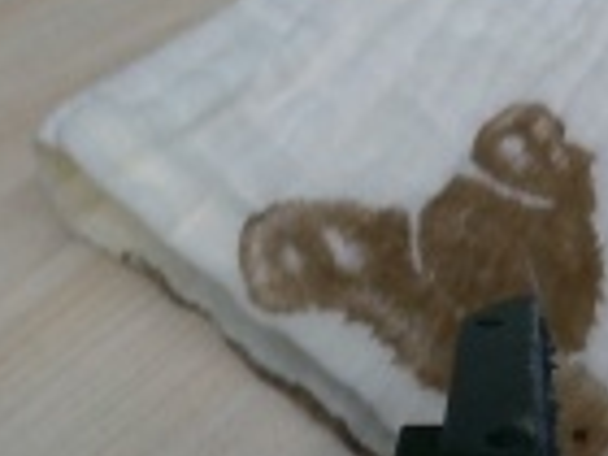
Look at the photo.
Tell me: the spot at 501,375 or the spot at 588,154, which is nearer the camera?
The spot at 501,375.
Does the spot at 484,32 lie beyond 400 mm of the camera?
no
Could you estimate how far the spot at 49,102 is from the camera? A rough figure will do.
About 201 mm from the camera.
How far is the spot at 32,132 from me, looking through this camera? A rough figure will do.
It's about 197 mm away.
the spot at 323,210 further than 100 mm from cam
yes
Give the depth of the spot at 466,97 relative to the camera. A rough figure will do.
Somewhere near 185 mm.
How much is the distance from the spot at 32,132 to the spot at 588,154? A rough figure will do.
Roughly 105 mm.
